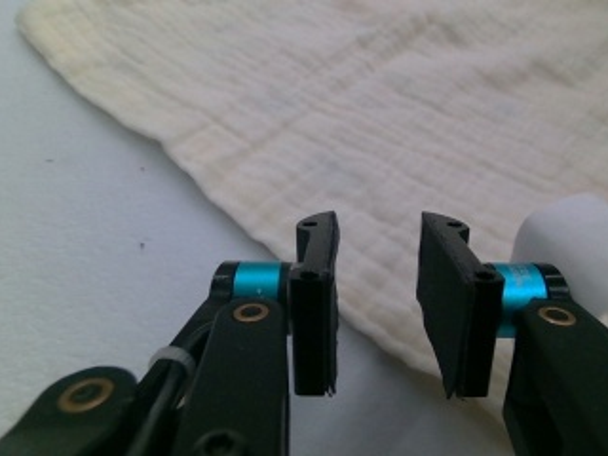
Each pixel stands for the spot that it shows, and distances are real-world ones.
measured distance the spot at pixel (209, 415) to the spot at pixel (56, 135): 167 millimeters
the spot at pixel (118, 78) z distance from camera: 200 millimeters
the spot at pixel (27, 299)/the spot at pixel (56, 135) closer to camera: the spot at pixel (27, 299)
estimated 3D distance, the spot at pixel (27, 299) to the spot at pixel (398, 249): 120 millimeters
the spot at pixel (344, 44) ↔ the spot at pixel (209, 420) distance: 207 millimeters
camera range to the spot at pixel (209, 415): 51 millimeters
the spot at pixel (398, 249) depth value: 143 millimeters
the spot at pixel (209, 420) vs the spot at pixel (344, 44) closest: the spot at pixel (209, 420)
